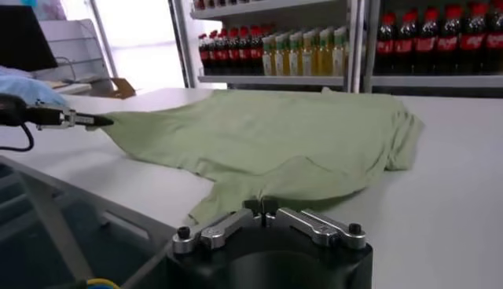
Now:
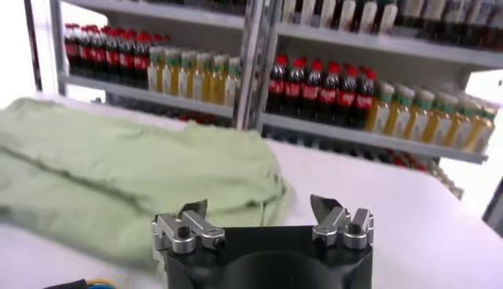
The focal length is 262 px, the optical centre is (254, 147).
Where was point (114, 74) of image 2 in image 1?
[236, 67]
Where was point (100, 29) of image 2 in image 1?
[220, 33]
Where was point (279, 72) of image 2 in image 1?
[387, 31]
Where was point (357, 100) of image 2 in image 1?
[488, 40]
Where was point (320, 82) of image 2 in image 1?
[436, 30]
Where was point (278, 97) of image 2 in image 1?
[388, 57]
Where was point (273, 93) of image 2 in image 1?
[383, 54]
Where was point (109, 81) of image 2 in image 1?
[233, 74]
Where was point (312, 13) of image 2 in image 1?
out of view
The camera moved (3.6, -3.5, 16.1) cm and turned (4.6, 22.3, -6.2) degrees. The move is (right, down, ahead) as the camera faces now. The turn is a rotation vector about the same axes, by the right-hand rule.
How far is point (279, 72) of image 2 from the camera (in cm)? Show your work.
In image 1: (387, 31)
Lens distortion: small
Corrected for the turn = (387, 31) rotated by (-4.6, -22.3, 6.2) degrees = (282, 74)
Shift in x = 282 − 279 = 3 px, too small to triangulate
Depth by eye ≈ 104.0 cm
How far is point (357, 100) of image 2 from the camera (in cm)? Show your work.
In image 1: (488, 40)
Lens distortion: small
Corrected for the turn = (488, 40) rotated by (-4.6, -22.3, 6.2) degrees = (350, 99)
Shift in x = 350 − 357 = -7 px, too small to triangulate
Depth by eye ≈ 101.3 cm
